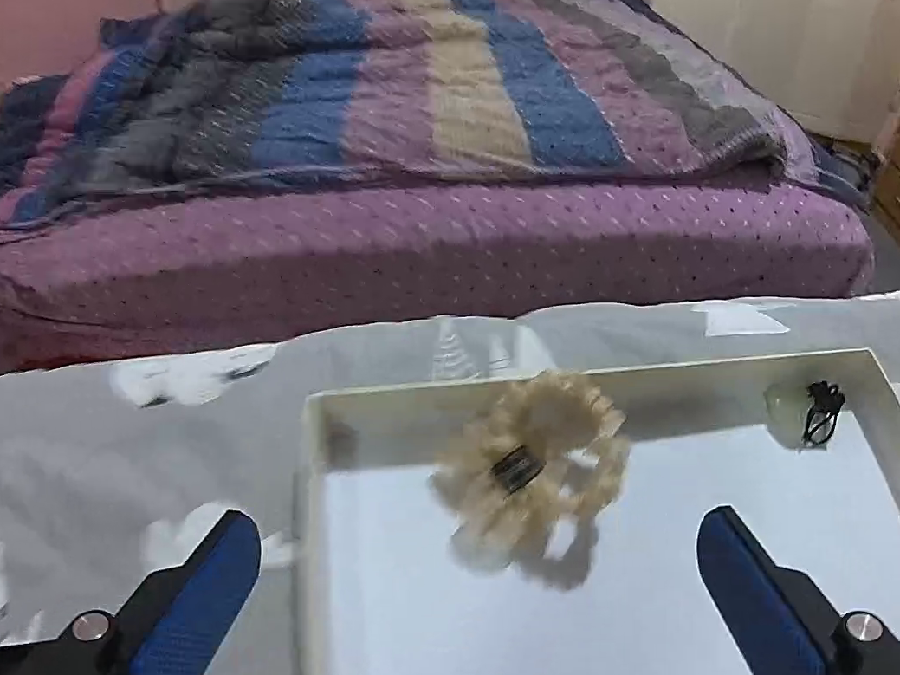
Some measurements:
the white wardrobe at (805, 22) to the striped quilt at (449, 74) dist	1895 millimeters
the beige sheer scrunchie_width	85 millimeters
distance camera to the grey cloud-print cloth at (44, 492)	215 millimeters
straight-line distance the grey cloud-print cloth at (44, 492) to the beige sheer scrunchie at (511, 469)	251 millimeters
